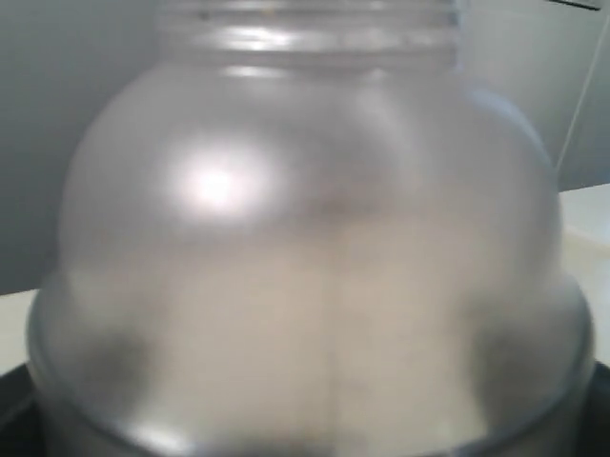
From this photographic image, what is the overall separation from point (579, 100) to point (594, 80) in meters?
0.082

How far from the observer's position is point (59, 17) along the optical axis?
2.274 feet

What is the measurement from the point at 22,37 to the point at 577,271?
2.782ft

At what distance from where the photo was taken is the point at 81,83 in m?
0.740

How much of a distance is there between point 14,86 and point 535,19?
1.191 meters

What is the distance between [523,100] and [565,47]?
0.196m

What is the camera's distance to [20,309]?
0.456 m

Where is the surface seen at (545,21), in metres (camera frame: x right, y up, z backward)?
(0.637, 0.490, -1.247)

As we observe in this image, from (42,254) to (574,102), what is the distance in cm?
148.1

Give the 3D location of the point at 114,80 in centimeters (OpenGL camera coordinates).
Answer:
(-30.4, 20.5, -76.2)

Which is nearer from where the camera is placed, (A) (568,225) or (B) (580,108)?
(A) (568,225)

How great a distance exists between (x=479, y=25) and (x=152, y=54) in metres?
0.782

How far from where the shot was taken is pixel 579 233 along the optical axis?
0.772 m

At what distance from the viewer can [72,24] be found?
2.313 ft

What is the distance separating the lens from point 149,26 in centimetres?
75.6

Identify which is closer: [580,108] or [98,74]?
[98,74]

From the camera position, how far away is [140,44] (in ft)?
2.490

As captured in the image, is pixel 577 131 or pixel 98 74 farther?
pixel 577 131

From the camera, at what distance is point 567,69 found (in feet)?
4.513

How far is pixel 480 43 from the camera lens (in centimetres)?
115.8

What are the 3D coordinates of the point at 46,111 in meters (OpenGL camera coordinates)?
(-0.397, 0.148, -0.731)
